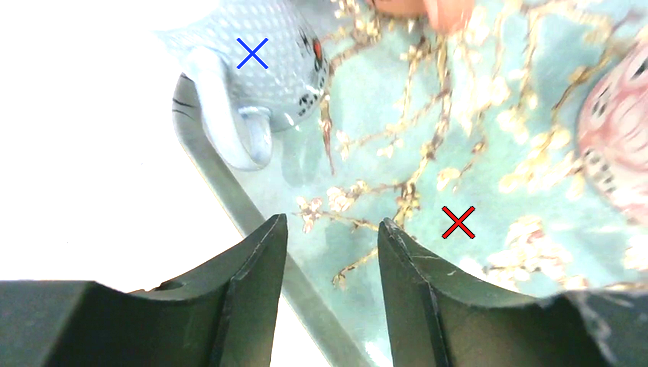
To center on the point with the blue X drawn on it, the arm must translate left.
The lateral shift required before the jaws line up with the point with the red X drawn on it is 6.5 centimetres right.
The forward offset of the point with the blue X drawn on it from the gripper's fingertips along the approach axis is 4.9 centimetres.
